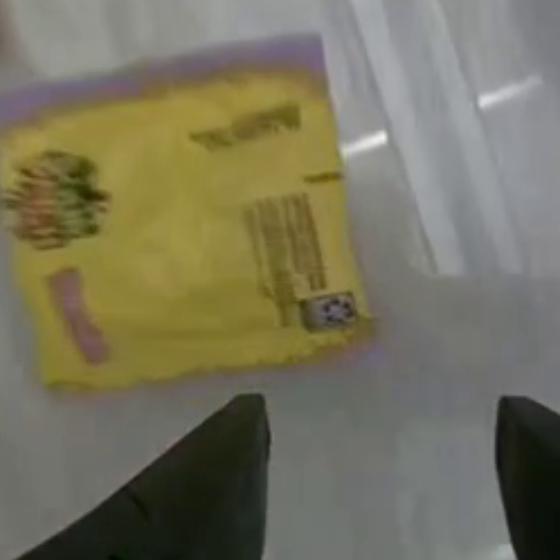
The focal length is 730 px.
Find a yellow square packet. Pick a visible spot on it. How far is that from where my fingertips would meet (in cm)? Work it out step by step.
Where the fingertips would meet: at (382, 427), depth ~ 10.9 cm
Yellow square packet: at (181, 212), depth ~ 16.6 cm
Forward = object depth - fingertip depth = 16.6 - 10.9 = 5.7 cm
Right of the fingertips ~ -4.0 cm
Down from the fingertips ~ -3.9 cm
Total distance = sqrt(forward**2 + right**2 + down**2) = sqrt(5.7**2 + (-4.0)**2 + (-3.9)**2) = 8.0 cm
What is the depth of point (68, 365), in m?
0.172
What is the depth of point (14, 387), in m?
0.177
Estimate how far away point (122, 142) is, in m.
0.168
